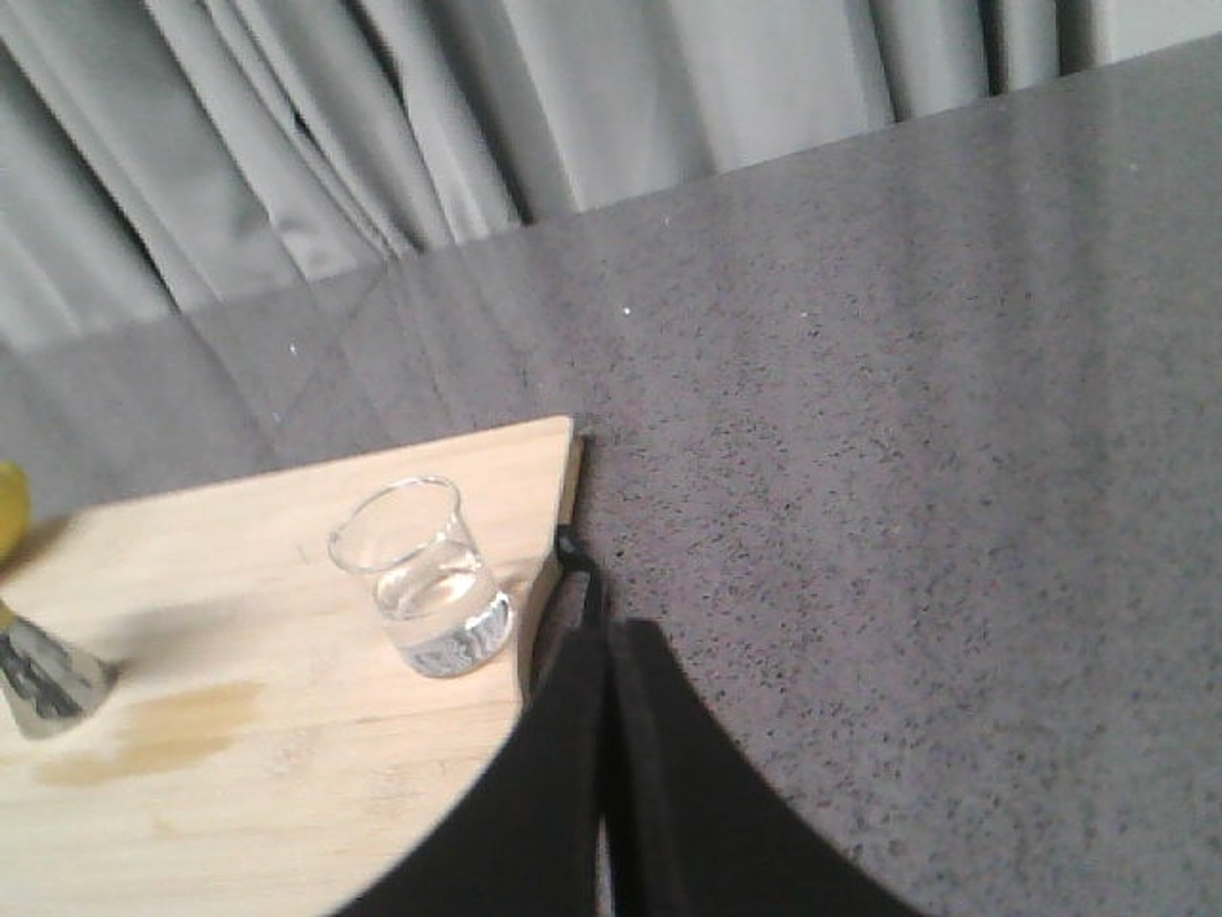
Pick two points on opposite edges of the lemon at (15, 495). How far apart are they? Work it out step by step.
Real span ≈ 4.3 cm
Opposite edges: (15, 465), (15, 545)
Span in the image = 545 − 465 = 80 px
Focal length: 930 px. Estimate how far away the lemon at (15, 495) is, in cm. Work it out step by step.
Distance = focal length × real span / span in the image = 930 × 4.3 / 80 = 50.0 cm
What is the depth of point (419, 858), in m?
0.069
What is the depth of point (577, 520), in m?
0.423
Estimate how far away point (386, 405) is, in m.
0.567
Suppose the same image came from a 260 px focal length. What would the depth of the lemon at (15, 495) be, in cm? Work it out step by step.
Distance = focal length × real span / span in the image = 260 × 4.3 / 80 = 14.0 cm
